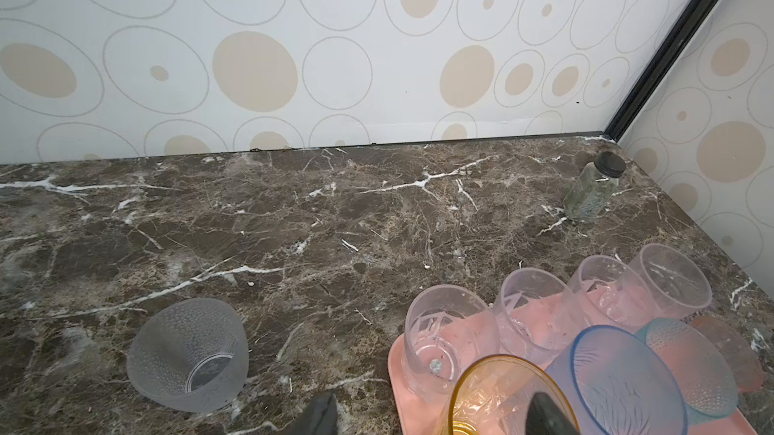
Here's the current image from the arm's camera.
narrower than 9 cm, the small jar at column 592, row 190? (yes/no) Answer: Yes.
How far is the small jar at column 592, row 190 located from the worktop at column 269, row 219, in centimetres? Tell me briefly. Answer: Somewhere around 46.4 cm.
